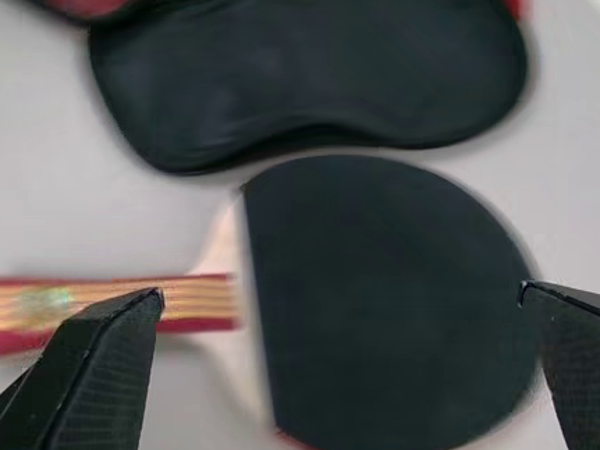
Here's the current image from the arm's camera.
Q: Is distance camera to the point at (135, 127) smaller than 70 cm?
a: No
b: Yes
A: b
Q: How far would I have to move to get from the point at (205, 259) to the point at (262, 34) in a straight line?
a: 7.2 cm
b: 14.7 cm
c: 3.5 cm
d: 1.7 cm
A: b
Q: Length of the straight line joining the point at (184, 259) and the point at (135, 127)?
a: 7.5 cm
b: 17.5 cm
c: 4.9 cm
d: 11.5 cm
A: a
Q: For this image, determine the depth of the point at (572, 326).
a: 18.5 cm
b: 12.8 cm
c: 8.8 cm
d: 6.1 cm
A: c
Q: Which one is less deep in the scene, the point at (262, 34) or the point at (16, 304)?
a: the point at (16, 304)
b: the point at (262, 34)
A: a
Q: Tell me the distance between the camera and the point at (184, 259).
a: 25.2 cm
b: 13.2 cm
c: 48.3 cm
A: a
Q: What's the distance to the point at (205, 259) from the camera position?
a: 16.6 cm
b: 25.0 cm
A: b
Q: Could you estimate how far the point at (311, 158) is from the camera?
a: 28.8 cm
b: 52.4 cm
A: a
